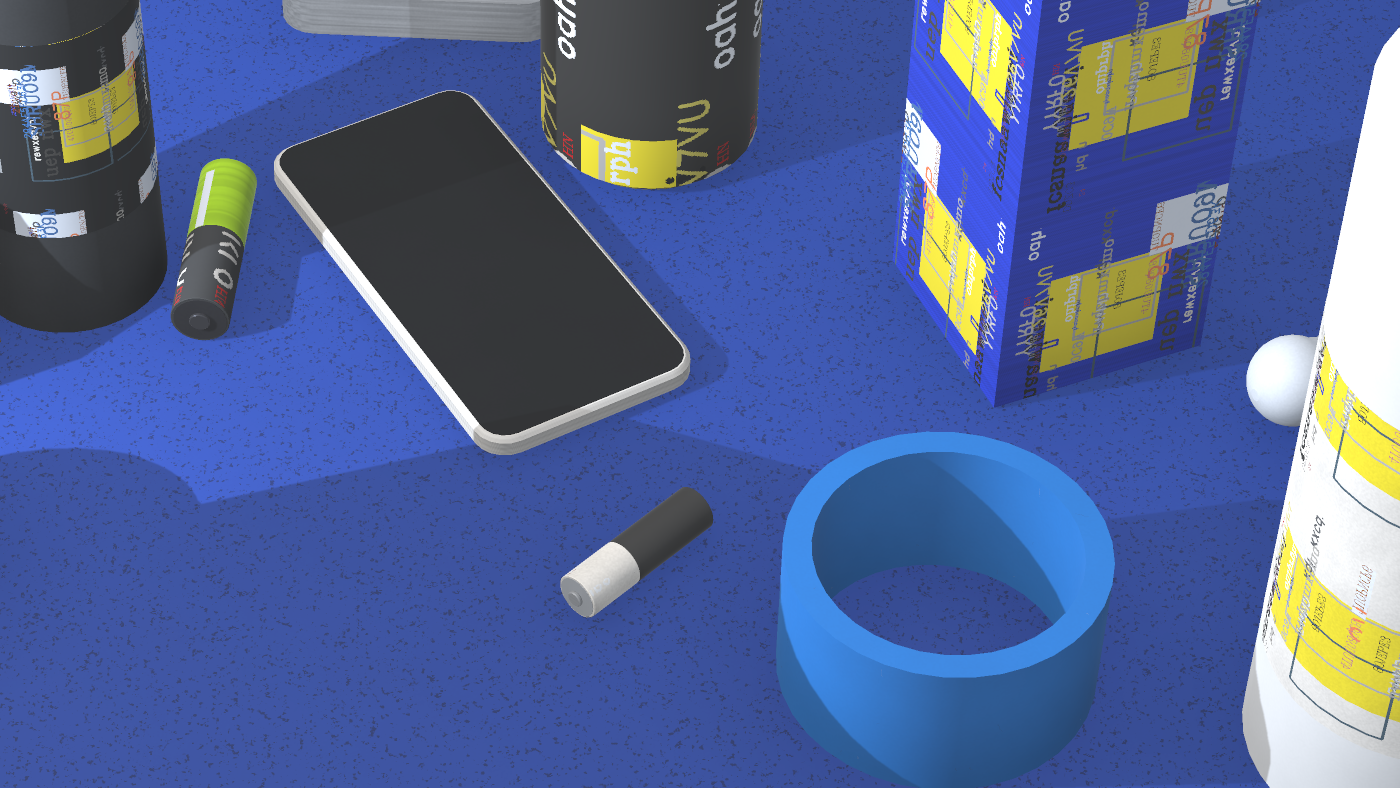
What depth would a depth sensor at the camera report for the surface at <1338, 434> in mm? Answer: 906
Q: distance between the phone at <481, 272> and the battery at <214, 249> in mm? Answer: 83
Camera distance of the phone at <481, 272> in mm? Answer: 1128
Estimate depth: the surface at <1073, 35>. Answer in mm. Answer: 1004
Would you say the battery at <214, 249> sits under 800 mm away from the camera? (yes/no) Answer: No
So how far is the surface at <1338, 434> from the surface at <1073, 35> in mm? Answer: 158
